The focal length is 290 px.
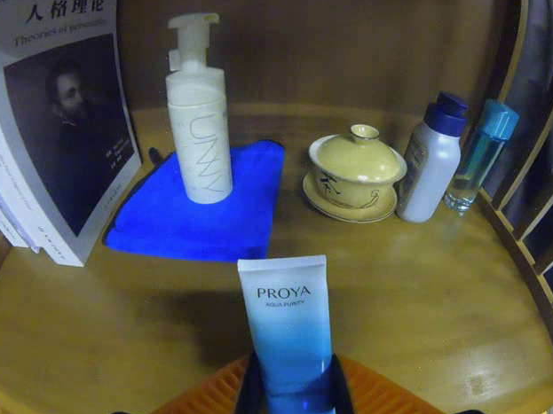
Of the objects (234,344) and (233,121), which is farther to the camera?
(233,121)

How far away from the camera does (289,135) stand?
0.312 metres

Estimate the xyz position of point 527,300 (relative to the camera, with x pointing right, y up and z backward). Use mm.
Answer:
(225, -89, -174)

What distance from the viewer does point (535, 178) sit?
198 millimetres

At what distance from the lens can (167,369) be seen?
0.144 metres

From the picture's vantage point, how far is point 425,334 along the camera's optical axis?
0.533ft

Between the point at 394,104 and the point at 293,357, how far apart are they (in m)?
0.293

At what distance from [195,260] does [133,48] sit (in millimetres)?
249

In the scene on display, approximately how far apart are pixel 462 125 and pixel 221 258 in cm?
21.7

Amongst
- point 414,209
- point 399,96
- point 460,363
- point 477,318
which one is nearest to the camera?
point 460,363

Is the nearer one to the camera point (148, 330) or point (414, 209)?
point (148, 330)

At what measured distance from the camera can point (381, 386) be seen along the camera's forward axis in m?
0.088

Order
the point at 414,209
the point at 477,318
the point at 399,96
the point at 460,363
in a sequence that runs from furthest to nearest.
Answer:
the point at 399,96, the point at 414,209, the point at 477,318, the point at 460,363

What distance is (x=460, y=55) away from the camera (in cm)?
22.4

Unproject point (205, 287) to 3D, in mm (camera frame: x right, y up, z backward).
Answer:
(-51, -64, -194)

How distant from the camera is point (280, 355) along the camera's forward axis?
111mm

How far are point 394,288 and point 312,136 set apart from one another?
0.204 metres

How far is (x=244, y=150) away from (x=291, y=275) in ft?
0.718

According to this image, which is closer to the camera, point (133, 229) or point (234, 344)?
point (234, 344)

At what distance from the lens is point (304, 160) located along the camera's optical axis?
323mm

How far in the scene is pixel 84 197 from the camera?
207mm

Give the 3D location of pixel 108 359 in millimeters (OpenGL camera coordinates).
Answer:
(-115, -111, -143)

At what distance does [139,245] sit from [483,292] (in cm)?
28.6
